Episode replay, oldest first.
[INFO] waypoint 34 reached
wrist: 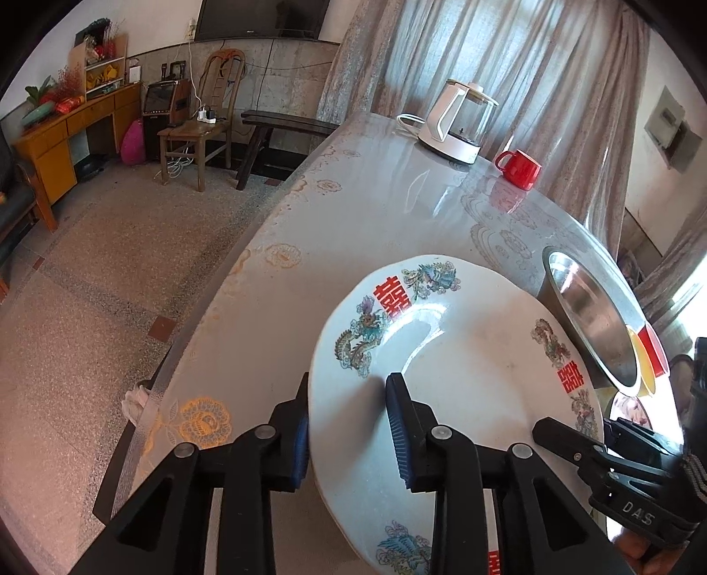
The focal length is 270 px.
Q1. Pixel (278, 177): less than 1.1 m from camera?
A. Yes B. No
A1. B. No

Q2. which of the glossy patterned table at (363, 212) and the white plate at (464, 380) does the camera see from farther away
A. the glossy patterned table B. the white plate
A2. A. the glossy patterned table

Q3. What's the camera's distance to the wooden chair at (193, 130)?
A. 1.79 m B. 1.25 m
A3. B. 1.25 m

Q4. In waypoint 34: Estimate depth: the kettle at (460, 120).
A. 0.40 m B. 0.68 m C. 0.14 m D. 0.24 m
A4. A. 0.40 m

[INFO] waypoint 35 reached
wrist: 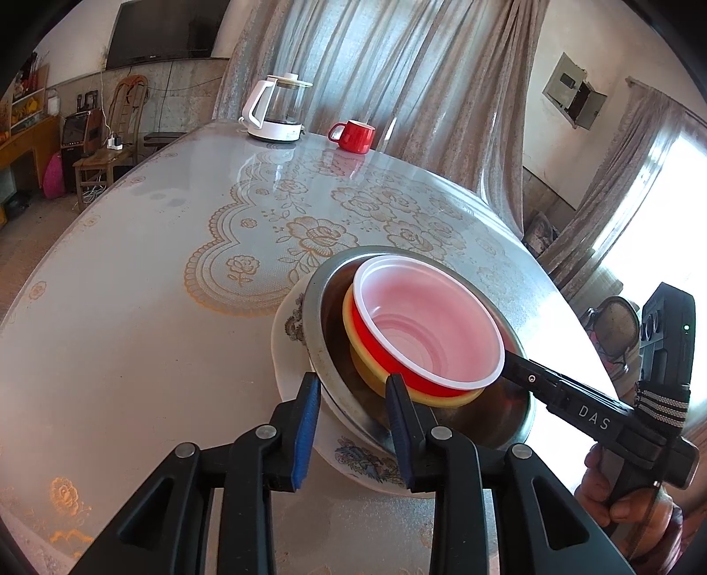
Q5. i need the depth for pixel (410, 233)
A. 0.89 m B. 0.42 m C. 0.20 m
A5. B. 0.42 m

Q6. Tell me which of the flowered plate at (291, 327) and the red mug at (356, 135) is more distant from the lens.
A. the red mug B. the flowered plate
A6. A. the red mug

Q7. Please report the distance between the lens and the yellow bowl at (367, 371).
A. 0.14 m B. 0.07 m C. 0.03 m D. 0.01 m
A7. A. 0.14 m

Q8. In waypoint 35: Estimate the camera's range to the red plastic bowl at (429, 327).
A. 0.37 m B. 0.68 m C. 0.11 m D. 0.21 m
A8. D. 0.21 m

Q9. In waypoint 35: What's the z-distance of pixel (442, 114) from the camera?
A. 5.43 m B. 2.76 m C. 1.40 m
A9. C. 1.40 m

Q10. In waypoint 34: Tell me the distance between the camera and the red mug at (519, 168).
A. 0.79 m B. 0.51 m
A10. B. 0.51 m

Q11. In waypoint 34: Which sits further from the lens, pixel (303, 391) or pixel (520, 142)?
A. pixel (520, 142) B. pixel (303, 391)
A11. A. pixel (520, 142)

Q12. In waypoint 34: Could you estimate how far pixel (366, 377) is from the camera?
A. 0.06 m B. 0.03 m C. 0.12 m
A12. C. 0.12 m

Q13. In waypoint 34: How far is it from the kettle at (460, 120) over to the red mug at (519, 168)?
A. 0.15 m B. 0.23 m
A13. B. 0.23 m

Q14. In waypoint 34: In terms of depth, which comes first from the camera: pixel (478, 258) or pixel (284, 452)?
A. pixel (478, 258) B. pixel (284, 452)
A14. B. pixel (284, 452)

